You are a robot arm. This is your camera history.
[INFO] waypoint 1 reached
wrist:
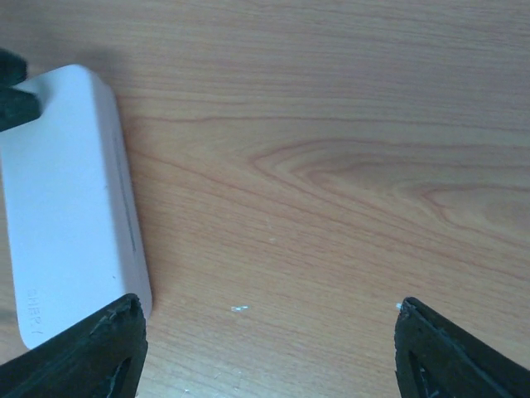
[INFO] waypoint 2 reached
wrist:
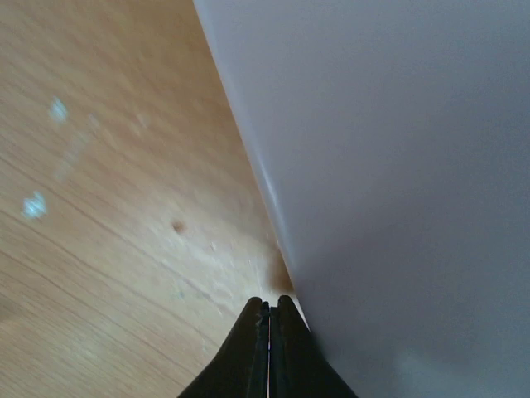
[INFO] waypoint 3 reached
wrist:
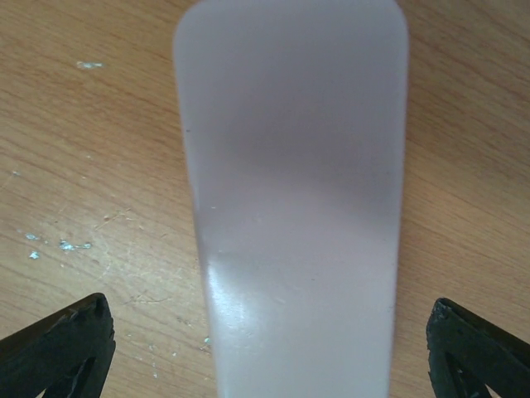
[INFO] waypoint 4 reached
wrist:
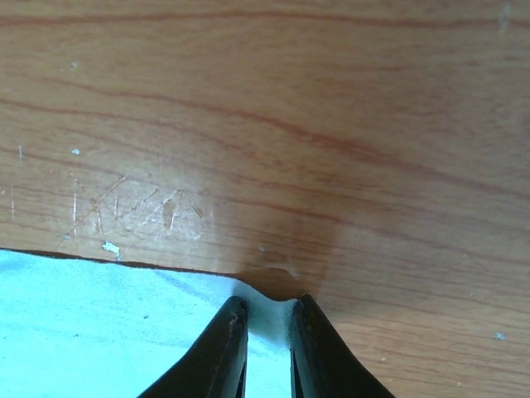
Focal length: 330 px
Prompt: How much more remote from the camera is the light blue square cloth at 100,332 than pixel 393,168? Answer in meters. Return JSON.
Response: {"estimate_m": 0.034}

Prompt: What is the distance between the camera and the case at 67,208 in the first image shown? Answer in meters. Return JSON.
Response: {"estimate_m": 0.182}

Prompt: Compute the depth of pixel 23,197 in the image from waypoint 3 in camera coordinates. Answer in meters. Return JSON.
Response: {"estimate_m": 0.141}

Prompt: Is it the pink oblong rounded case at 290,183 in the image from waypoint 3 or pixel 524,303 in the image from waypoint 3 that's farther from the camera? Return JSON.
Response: {"estimate": "pixel 524,303 in the image from waypoint 3"}

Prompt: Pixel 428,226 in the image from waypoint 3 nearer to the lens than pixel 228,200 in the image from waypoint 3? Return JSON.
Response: {"estimate": false}

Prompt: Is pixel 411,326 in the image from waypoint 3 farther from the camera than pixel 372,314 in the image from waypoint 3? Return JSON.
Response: {"estimate": true}

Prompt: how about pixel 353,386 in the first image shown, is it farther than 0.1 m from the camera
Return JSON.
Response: {"estimate": true}

